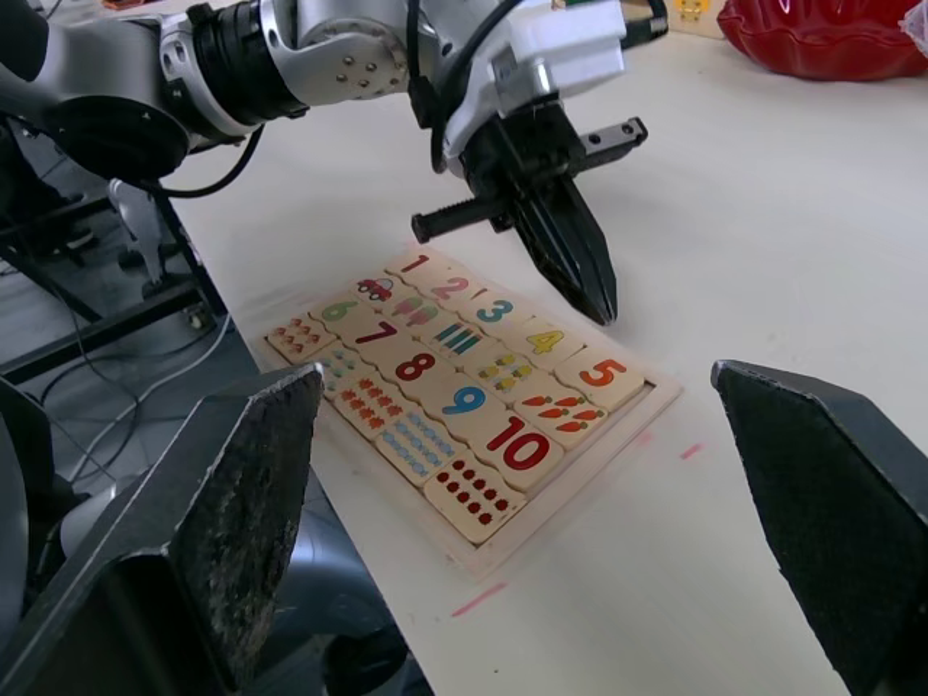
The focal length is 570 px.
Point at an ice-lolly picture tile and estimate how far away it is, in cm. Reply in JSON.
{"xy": [469, 492], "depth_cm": 23.2}
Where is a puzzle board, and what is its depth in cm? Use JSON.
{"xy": [490, 405], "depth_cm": 26.3}
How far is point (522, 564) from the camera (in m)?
0.208
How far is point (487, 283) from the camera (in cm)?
33.6
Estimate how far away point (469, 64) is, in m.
0.246
